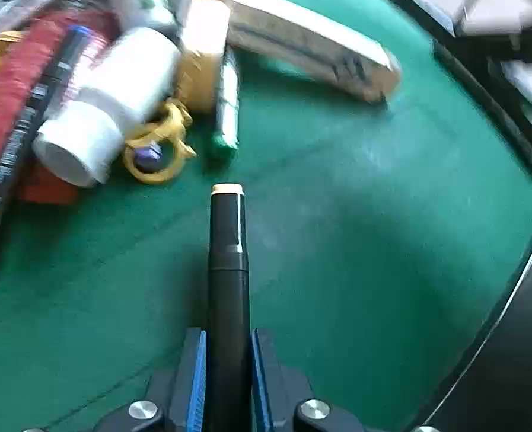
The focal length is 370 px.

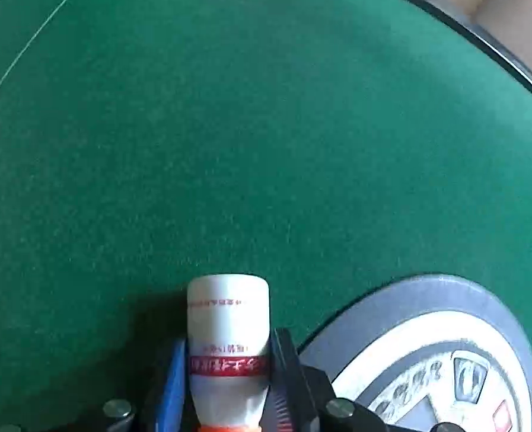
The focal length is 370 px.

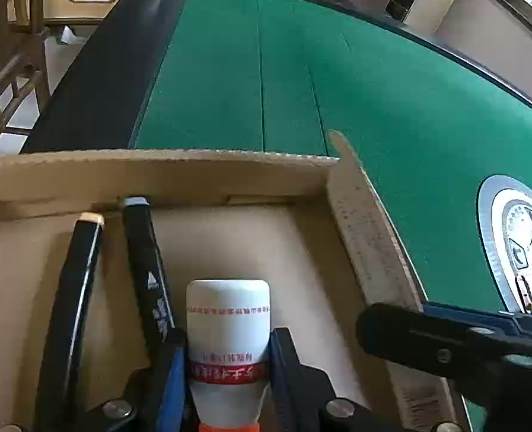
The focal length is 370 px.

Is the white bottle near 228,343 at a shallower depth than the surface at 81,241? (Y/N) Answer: Y.
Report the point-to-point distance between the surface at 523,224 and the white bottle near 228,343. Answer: The distance is about 360 millimetres.
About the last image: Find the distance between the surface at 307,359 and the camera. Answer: The camera is 167 millimetres from the surface at 307,359.
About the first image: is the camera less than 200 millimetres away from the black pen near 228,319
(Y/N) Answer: Y.
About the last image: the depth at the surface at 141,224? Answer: Looks like 162 millimetres.
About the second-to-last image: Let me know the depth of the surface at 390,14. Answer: The camera is 274 millimetres from the surface at 390,14.
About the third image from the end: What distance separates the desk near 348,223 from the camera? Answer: It's 178 millimetres away.
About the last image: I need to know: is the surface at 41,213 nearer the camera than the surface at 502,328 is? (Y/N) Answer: N.
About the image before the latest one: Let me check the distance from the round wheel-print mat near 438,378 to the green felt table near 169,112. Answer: 187 millimetres
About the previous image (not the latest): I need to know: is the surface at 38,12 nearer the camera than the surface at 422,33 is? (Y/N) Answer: Y.
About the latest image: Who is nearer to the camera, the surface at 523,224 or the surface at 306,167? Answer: It looks like the surface at 306,167 is nearer.
